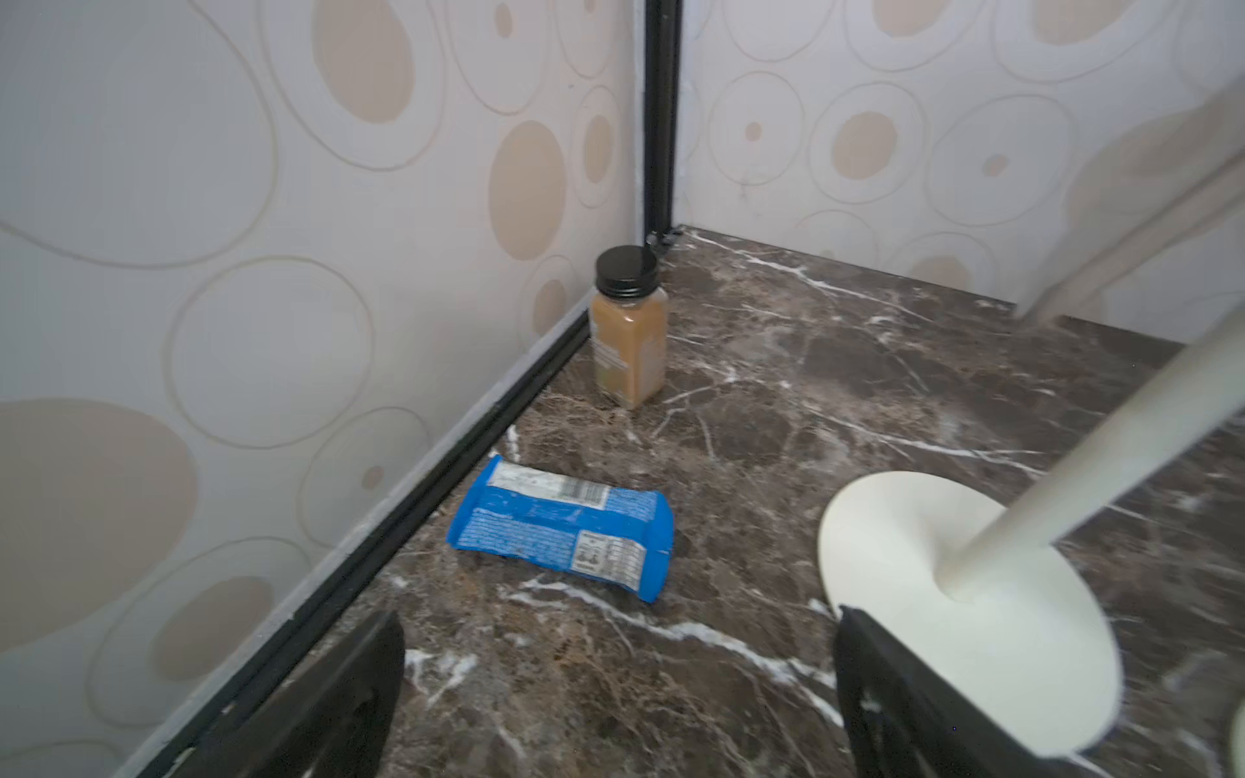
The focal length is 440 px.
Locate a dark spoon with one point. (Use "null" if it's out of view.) null
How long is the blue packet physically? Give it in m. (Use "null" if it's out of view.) 0.134
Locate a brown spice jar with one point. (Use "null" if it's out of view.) <630, 329>
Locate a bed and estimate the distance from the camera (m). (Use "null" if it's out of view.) null
